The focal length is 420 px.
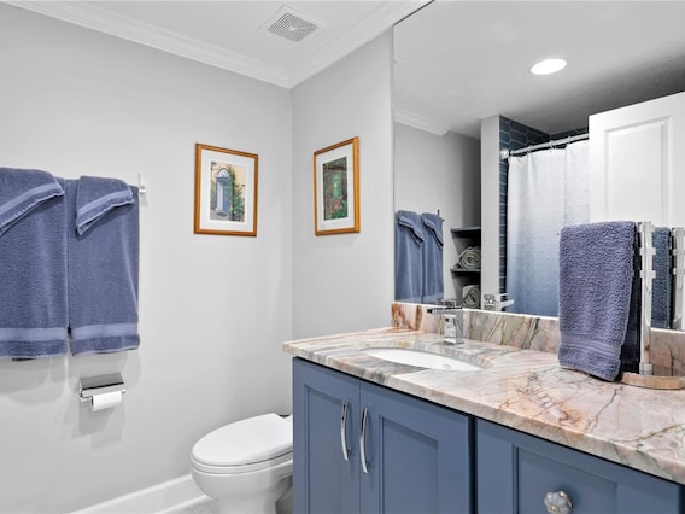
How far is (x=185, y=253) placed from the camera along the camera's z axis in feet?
7.20

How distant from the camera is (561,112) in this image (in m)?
1.38

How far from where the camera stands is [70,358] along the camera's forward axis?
1.87 metres

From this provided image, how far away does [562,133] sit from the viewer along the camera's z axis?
1.37 m

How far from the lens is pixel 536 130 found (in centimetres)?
145

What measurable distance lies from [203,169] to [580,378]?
77.2 inches

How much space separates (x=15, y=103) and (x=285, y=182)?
1353mm

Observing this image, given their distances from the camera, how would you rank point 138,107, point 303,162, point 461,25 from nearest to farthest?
point 461,25 < point 138,107 < point 303,162

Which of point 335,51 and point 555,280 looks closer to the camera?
point 555,280

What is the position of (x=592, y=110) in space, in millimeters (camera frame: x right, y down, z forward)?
(774, -454, 1307)

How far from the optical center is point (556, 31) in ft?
4.53

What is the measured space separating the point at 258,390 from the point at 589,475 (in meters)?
1.96

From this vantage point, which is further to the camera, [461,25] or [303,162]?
[303,162]

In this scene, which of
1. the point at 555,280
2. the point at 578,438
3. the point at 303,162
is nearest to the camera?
the point at 578,438

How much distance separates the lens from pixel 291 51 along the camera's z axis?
227 cm

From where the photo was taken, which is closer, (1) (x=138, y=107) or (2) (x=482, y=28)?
(2) (x=482, y=28)

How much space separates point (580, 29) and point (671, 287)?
2.72 ft

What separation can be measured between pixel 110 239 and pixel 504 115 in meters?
1.78

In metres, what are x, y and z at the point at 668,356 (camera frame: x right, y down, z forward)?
(0.86, 0.26, 1.12)

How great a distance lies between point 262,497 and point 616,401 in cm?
144

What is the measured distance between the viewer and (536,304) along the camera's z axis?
1454mm

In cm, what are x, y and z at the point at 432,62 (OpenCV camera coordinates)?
(38, -82, 177)

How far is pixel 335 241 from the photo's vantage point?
2.25m
